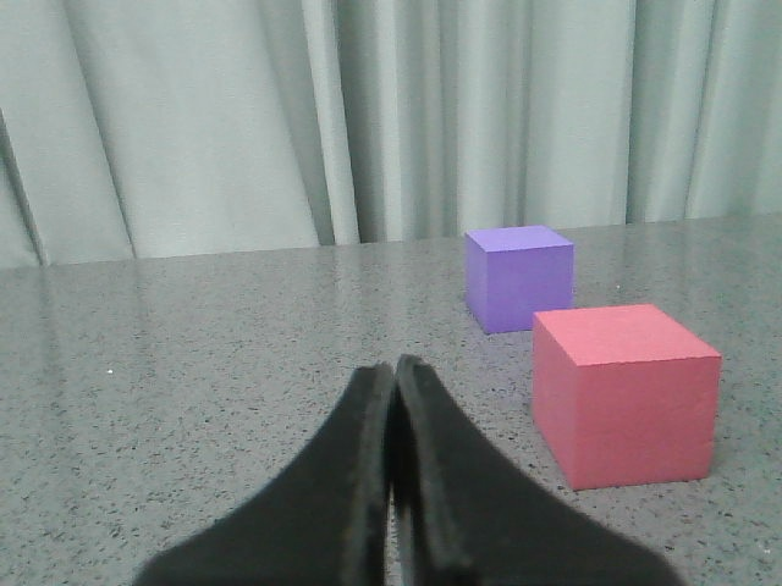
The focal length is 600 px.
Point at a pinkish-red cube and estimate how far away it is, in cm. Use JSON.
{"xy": [626, 381], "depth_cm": 24.2}
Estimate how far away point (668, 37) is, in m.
0.637
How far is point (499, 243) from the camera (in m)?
0.415
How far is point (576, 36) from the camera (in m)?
0.628
